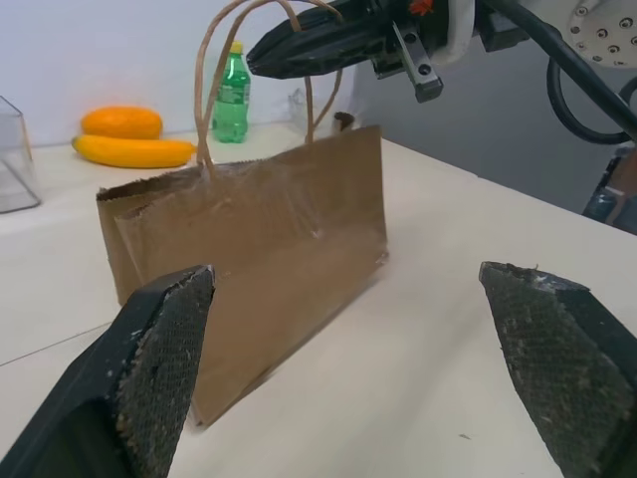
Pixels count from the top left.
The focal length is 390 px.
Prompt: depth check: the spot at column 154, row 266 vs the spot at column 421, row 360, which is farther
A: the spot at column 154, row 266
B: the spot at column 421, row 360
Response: B

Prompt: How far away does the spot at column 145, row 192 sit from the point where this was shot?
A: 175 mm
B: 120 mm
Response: A

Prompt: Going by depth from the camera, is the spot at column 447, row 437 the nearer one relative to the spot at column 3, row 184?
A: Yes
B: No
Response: A

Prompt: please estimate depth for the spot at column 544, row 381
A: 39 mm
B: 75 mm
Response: B

